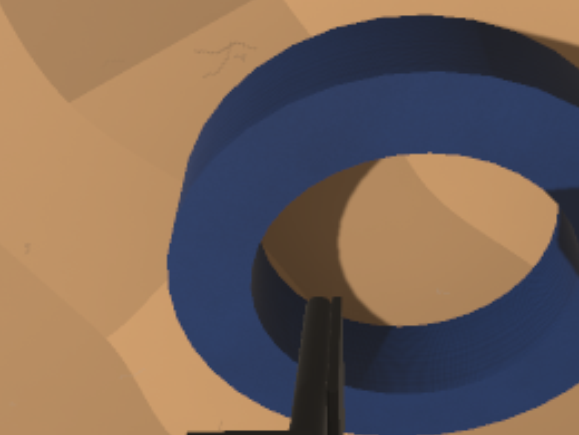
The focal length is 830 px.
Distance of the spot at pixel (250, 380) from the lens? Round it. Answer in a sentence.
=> The distance from the camera to the spot at pixel (250, 380) is 21cm.
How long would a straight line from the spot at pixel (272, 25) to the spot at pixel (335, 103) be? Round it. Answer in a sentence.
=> The segment joining the spot at pixel (272, 25) and the spot at pixel (335, 103) has a length of 3cm.
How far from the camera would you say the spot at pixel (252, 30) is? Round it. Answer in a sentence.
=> In this image, the depth of the spot at pixel (252, 30) is roughly 18cm.
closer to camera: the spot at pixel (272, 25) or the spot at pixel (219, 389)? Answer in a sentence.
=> Measured from the camera, the closer of the spot at pixel (272, 25) and the spot at pixel (219, 389) is the spot at pixel (272, 25).
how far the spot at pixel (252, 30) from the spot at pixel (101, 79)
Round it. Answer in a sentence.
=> distance from the spot at pixel (252, 30) to the spot at pixel (101, 79) is roughly 4cm
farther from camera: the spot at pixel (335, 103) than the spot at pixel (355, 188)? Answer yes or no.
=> No.
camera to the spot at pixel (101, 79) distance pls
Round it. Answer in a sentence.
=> The distance between the camera and the spot at pixel (101, 79) comes out to 19cm.
